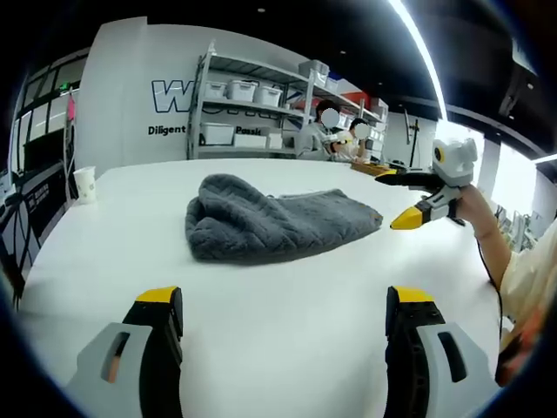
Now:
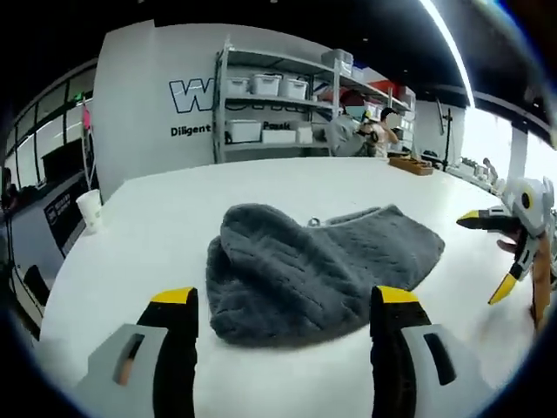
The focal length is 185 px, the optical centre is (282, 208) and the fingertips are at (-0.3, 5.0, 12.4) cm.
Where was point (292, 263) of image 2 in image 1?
[248, 207]
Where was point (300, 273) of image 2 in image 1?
[253, 212]
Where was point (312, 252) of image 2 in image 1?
[263, 204]
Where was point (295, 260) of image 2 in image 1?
[251, 206]
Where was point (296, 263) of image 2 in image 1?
[251, 208]
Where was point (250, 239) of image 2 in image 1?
[220, 195]
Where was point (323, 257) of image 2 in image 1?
[270, 207]
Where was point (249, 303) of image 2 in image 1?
[216, 226]
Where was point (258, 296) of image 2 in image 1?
[222, 224]
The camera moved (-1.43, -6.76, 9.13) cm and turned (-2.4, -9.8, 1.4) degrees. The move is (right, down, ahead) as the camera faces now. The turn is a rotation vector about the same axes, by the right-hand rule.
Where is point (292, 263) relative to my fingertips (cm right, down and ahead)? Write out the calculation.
Same point in image 1: (248, 207)
Lens distortion: small
Corrected for the turn = (248, 207) rotated by (2.4, 9.8, -1.4) degrees = (280, 200)
Parallax in y = 200 - 263 = -63 px
Pixels from centre = 200 - 208 = -8 px
Depth = (focal length × move down - pixels from centre × move ahead) / parallax = (185 × (-6.76) - (-8) × 9.13) / (-63) = (-1250.6 - (-73.04)) / (-63) = -1177.56 / (-63) = 18.7 cm
Right of the camera ≈ 1.1 cm
Down from the camera ≈ 5.8 cm
Offset = (right, down, depth) - fingertips = (1.1, 5.8, 18.7) - (-0.3, 5.0, 12.4) = (1.4, 0.8, 6.3) cm
Between the fingers? no
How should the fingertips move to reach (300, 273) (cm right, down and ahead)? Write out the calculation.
Same point in image 1: (253, 212)
Lens distortion: small
Corrected for the turn = (253, 212) rotated by (2.4, 9.8, -1.4) degrees = (285, 205)
Parallax in y = 205 - 273 = -68 px
Pixels from centre = 205 - 208 = -3 px
Depth = (focal length × move down - pixels from centre × move ahead) / parallax = (185 × (-6.76) - (-3) × 9.13) / (-68) = (-1250.6 - (-27.39)) / (-68) = -1223.21 / (-68) = 18.0 cm
Right of the camera ≈ 1.9 cm
Down from the camera ≈ 6.7 cm
Offset = (right, down, depth) - fingertips = (1.9, 6.7, 18.0) - (-0.3, 5.0, 12.4) = (2.2, 1.7, 5.6) cm
Between the fingers? no
